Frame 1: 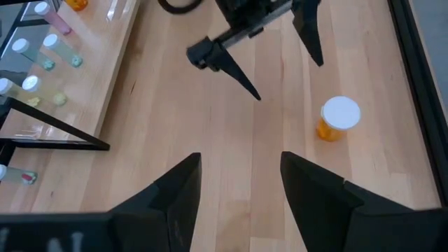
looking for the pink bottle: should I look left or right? left
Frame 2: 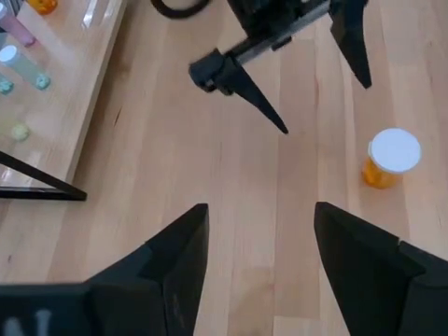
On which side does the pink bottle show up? left
